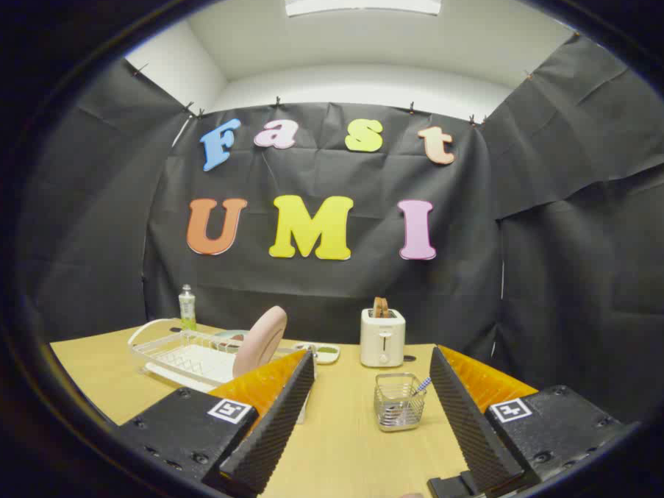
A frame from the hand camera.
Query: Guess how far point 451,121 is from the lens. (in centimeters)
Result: roughly 106.2 centimeters
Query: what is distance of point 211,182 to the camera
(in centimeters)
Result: roughly 103.5 centimeters
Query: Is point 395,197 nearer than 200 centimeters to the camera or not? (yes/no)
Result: yes
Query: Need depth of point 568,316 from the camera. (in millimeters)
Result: roughly 446 millimeters
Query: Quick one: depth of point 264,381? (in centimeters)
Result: roughly 9.6 centimeters
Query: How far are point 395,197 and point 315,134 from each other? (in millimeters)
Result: roughly 548 millimeters
